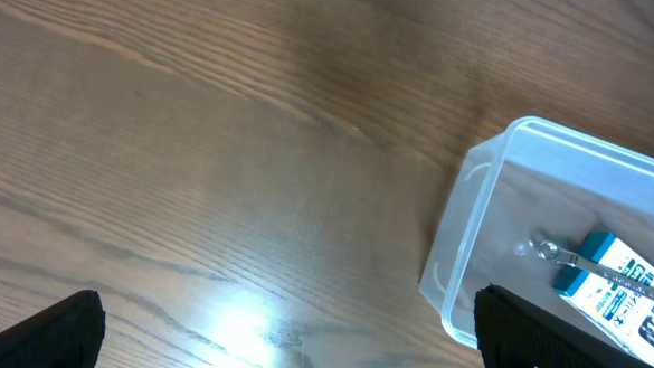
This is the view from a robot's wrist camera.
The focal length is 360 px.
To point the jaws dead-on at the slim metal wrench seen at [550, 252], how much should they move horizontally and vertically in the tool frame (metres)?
The gripper should go 0.257 metres to the right and 0.162 metres down.
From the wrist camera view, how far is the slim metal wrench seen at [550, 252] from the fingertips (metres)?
About 0.380 metres straight-line.
